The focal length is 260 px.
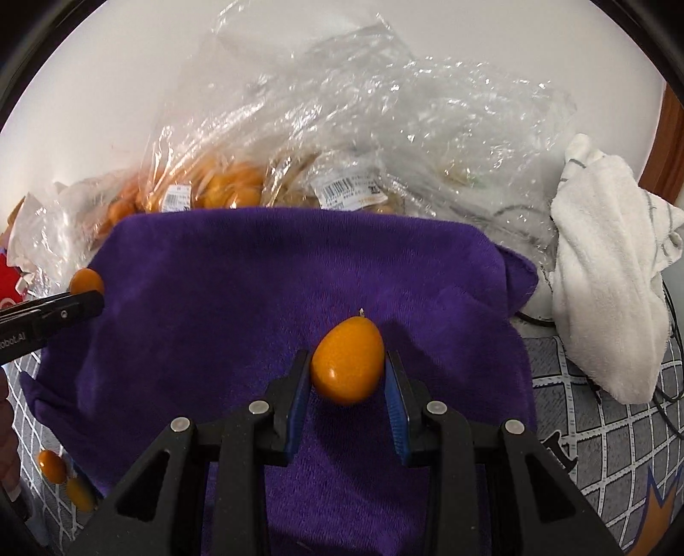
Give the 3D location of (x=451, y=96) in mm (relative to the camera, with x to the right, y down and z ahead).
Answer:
(88, -165, 165)

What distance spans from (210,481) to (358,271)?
0.500ft

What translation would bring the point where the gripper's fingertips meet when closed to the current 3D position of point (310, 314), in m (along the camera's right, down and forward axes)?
(-0.023, -0.022, 0.027)

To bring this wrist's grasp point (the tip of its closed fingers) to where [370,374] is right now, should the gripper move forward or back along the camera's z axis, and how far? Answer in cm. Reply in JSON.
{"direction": "back", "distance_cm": 2.6}

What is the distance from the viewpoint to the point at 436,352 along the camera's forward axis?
13.1cm

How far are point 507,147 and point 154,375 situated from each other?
33.5 cm

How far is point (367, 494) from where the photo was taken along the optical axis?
0.313 ft

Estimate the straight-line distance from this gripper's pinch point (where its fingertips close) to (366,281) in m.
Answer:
0.058

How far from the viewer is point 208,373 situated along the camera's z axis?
136mm

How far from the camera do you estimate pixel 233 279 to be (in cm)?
17.6

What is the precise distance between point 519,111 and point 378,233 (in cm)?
18.1

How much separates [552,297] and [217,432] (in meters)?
0.216

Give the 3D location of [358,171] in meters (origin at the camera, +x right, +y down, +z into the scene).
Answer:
(0.009, -0.089, 0.181)

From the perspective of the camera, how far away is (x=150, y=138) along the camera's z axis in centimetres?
20.9

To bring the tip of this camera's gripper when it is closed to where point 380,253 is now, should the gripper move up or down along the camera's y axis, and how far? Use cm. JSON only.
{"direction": "up", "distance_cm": 6.1}

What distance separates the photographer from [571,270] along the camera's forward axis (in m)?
0.131

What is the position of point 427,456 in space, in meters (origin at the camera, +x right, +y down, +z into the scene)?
(0.022, 0.046, 0.061)

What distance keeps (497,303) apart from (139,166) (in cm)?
39.8

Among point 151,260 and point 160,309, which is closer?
point 160,309

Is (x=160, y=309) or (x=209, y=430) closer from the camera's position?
(x=209, y=430)

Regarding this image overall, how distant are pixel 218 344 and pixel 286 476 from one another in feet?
0.288

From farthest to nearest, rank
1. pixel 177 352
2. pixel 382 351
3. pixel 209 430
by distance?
pixel 177 352 > pixel 382 351 > pixel 209 430

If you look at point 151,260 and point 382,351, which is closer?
point 382,351

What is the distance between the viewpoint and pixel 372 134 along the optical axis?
0.634 feet

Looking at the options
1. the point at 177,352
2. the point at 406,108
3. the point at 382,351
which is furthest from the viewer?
the point at 406,108

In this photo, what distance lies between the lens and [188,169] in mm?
226

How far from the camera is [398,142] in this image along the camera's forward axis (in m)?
0.194
